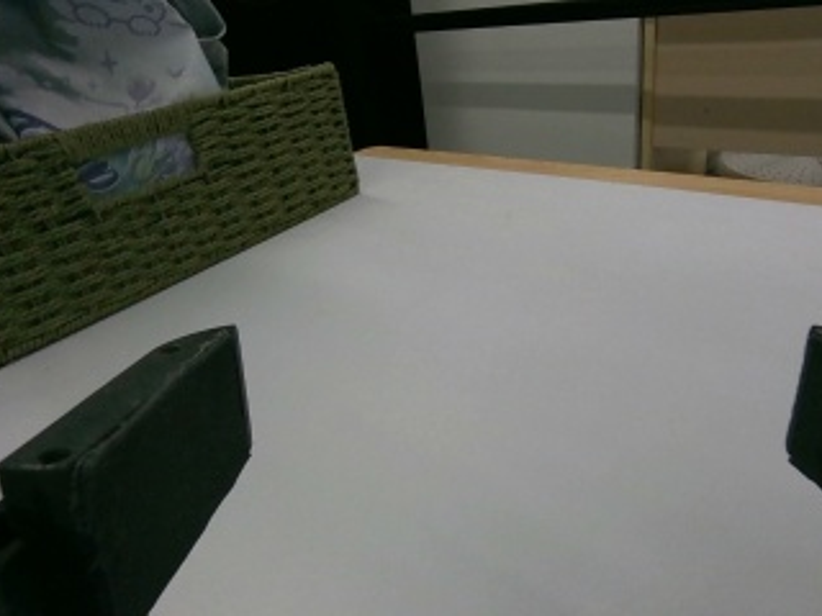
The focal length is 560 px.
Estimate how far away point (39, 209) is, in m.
0.341
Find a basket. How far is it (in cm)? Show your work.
Pixel: (44, 257)
Endpoints: (80, 129), (155, 290)
Size in the image = √((155 − 80)² + (290 − 129)²) = 178 px
Physical size ≈ 11.5 cm
Distance from the camera = focal length × physical size ÷ size in the image = 560 × 11.5 ÷ 178 = 36.2 cm
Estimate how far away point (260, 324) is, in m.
0.350
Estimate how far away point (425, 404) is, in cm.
26.4
